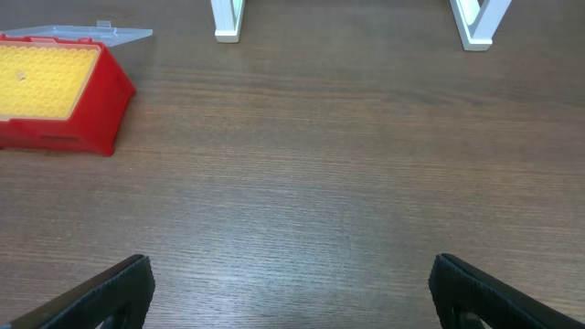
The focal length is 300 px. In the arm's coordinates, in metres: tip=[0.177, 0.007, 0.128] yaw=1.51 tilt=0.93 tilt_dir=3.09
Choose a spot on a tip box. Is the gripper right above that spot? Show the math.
Tip box: pixel (55, 91)
Where the gripper would land: (293, 284)
Gap right in the picture ≈ -0.199 m
Gap up in the picture ≈ 0.138 m
Picture right, in the arm's axes = (cos(yaw), sin(yaw)) = (cos(1.51), sin(1.51)) = (0.061, 0.998)
Picture up, in the arm's axes = (-sin(yaw), cos(yaw)) = (-0.998, 0.061)
Move = gap right * picture right + gap up * picture up = -0.199 * (0.061, 0.998) + 0.138 * (-0.998, 0.061) = (-0.150, -0.190) m
Goal = tip + move = (0.177, 0.007) + (-0.150, -0.190) = (0.027, -0.183) m
Length of the move = sqrt((-0.150)^2 + (-0.190)^2) = 0.242 m
Lined up (within 0.02 m)? 0.242 >= 0.02, so no
